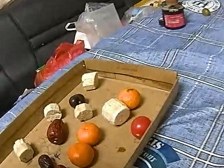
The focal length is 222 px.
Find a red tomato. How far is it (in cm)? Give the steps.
Position in the image: (141, 126)
Edges: (133, 135), (145, 116)
Apparent size = √((145 - 133)² + (135 - 116)²) = 22 px
Actual size ≈ 3.1 cm
Depth = focal length · actual size / apparent size = 222 · 3.1 / 22 = 31.3 cm
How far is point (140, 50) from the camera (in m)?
0.478
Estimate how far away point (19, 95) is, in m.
1.065
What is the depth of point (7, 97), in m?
1.040
